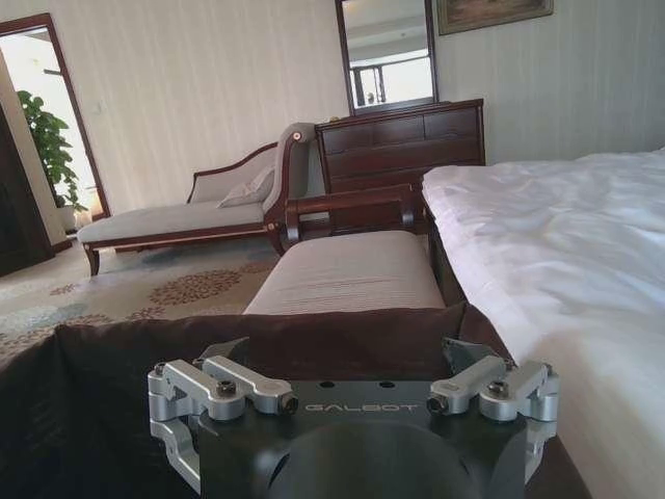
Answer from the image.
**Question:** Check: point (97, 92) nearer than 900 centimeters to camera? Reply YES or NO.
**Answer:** YES

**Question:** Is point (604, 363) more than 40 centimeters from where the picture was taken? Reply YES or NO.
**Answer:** NO

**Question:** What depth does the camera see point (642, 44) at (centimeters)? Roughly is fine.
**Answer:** 293 centimeters

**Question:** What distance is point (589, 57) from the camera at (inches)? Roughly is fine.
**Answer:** 118 inches

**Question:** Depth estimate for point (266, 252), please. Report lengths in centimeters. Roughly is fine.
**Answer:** 313 centimeters

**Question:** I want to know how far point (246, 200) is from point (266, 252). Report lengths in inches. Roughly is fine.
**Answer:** 17 inches

